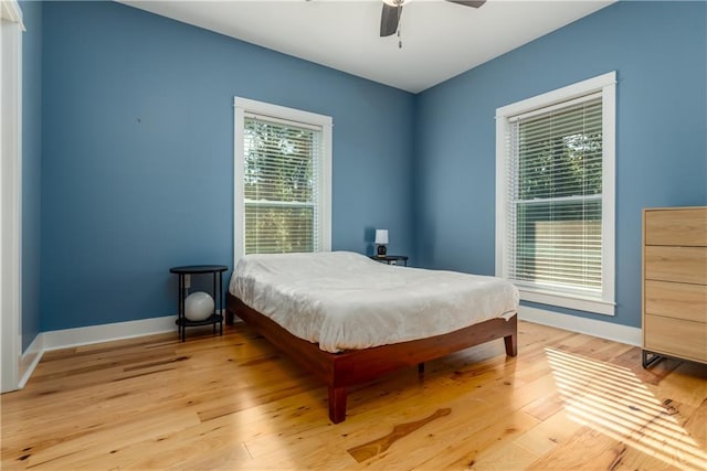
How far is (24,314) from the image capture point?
216cm

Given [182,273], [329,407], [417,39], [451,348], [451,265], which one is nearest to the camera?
[329,407]

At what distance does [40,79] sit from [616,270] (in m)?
4.87

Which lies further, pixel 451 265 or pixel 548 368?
pixel 451 265

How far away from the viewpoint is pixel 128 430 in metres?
1.57

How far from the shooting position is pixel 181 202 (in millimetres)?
3145

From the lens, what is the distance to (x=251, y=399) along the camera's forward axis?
1.87m

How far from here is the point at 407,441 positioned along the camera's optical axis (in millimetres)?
1489

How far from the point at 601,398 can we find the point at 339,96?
3785 mm

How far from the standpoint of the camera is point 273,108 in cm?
361

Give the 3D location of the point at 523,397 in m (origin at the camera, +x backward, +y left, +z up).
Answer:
(-1.89, -0.95, -0.91)

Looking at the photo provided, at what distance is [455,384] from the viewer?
2.06 meters

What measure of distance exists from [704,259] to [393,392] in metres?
2.06

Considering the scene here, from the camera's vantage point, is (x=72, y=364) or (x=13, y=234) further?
(x=72, y=364)

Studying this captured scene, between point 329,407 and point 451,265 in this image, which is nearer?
point 329,407

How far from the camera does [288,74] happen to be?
147 inches

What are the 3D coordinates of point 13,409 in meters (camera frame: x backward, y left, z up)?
(-1.73, 1.74, -0.89)

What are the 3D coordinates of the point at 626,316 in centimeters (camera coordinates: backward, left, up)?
(-282, -229, -68)

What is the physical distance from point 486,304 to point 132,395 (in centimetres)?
222

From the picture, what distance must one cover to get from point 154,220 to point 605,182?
4.00 m

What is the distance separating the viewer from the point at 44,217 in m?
2.61

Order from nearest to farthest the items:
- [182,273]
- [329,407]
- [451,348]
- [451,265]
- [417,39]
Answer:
1. [329,407]
2. [451,348]
3. [182,273]
4. [417,39]
5. [451,265]

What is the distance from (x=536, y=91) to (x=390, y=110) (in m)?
1.80
